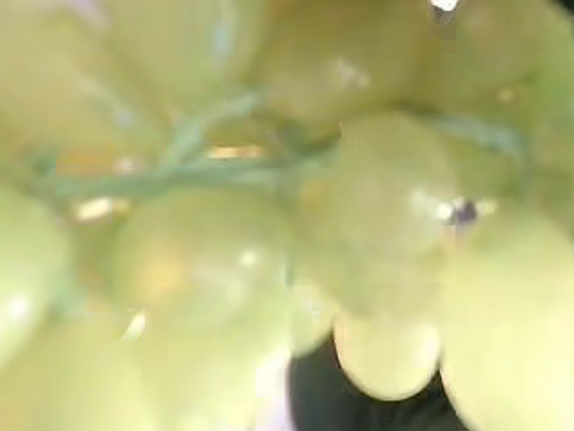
**Give me the range from the camera to point x=381, y=131.**
0.086 metres

**What depth would a depth sensor at the camera report for point x=263, y=99?**
0.085 metres

**What's the distance from my viewpoint to point x=462, y=363?**
0.097 metres

**please estimate depth for point x=84, y=97**
0.079 metres

**From the camera, how far is point x=424, y=49?**
0.089 metres

